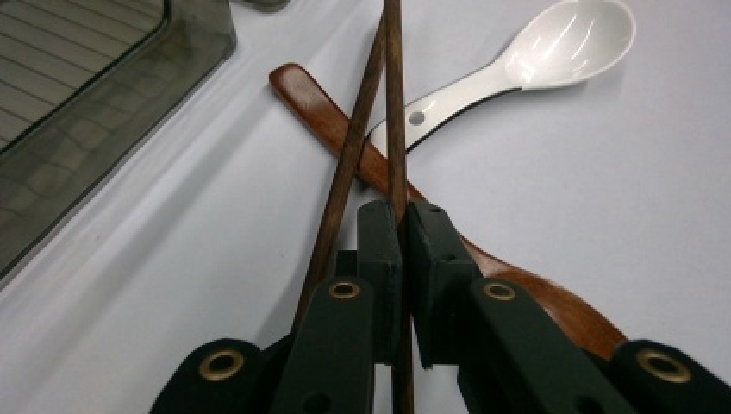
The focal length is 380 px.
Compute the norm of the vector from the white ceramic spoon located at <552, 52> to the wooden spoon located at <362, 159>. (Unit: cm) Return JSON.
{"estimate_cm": 10.6}

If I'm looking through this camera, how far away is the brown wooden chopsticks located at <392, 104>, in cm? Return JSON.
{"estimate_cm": 11.9}

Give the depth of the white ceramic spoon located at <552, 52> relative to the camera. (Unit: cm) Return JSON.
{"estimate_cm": 17.0}

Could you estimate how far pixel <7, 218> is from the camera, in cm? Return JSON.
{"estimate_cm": 10.7}

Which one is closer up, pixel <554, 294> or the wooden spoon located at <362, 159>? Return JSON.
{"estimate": "pixel <554, 294>"}

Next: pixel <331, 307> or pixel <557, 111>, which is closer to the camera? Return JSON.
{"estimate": "pixel <331, 307>"}

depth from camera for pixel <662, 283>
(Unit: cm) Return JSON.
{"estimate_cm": 13.0}

